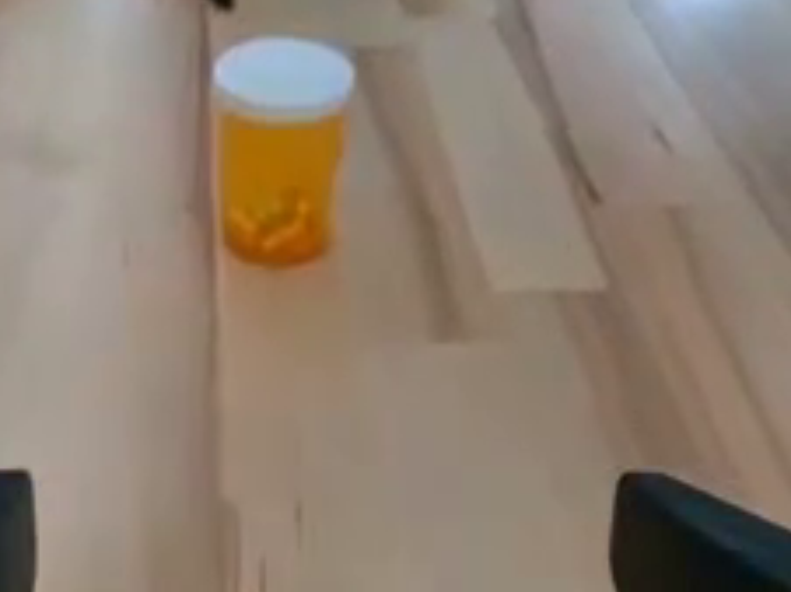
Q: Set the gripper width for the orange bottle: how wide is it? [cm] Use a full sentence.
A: Measured across, the orange bottle comes to 4.1 centimeters.
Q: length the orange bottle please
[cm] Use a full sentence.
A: From one end to the other, the orange bottle is roughly 7.7 centimeters.
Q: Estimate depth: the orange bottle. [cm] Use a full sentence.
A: Along the camera's viewing axis, the orange bottle is 36.1 centimeters out.
